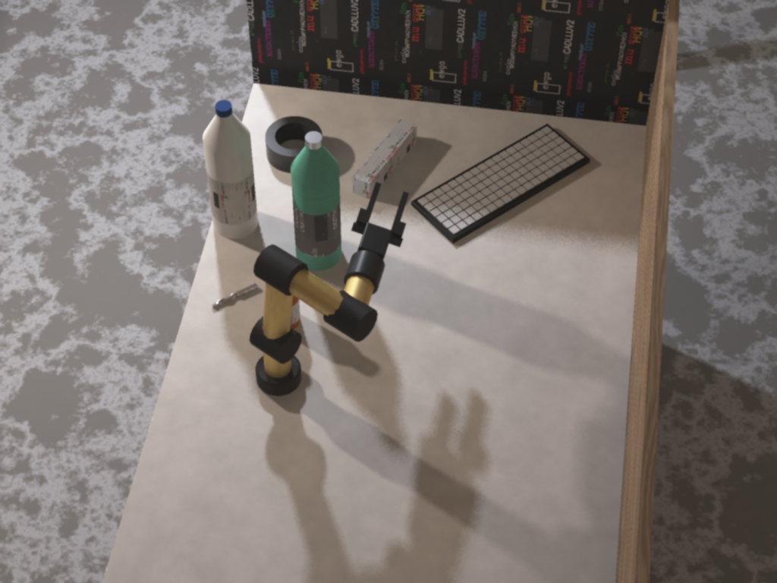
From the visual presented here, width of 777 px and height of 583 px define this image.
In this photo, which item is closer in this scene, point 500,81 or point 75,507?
point 500,81

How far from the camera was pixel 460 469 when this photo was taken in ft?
8.849

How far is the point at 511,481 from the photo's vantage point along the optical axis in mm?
2682

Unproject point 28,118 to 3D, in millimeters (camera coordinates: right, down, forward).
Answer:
(-979, -469, 4267)

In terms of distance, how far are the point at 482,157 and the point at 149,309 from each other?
107.0 centimetres

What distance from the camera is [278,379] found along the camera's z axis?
109.27 inches

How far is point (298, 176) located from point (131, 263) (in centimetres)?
123.4

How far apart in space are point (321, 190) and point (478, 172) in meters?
0.435

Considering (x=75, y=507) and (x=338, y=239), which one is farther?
(x=75, y=507)

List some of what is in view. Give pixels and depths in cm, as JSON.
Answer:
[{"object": "bottle", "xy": [316, 205], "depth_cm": 284.4}]

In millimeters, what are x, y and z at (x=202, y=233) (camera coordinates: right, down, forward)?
(-475, -148, 4002)

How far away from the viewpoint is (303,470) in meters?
2.695

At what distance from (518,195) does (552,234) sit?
11.0cm

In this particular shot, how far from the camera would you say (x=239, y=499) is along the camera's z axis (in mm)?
2656

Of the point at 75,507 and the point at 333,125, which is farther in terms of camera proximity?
the point at 75,507

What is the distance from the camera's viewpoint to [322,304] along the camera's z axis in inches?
102.16

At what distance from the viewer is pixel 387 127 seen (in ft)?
10.602

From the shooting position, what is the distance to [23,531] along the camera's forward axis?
135.39 inches
